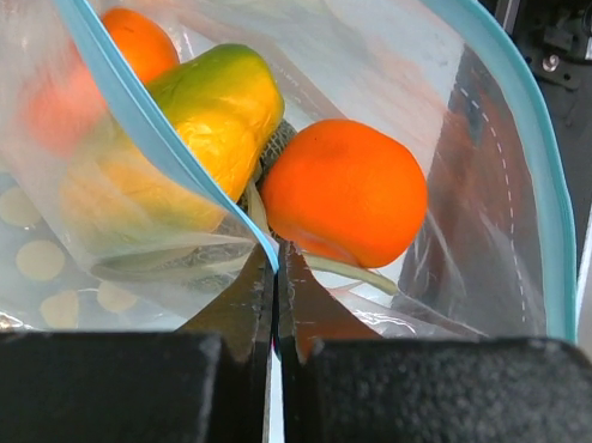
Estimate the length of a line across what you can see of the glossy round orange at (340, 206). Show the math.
Actual span ~ 7.1 cm
Edges: (315, 253), (381, 133)
Apparent span = sqrt((381 - 315)**2 + (253 - 133)**2) = 137 px
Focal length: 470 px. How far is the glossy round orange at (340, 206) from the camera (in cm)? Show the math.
Depth = focal length * actual span / apparent span = 470 * 7.1 / 137 = 24.4 cm
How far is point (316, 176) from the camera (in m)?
0.23
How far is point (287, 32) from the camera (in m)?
0.38
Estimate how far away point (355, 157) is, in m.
0.23
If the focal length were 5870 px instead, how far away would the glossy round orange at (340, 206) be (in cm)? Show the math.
Depth = focal length * actual span / apparent span = 5870 * 7.1 / 137 = 304.2 cm
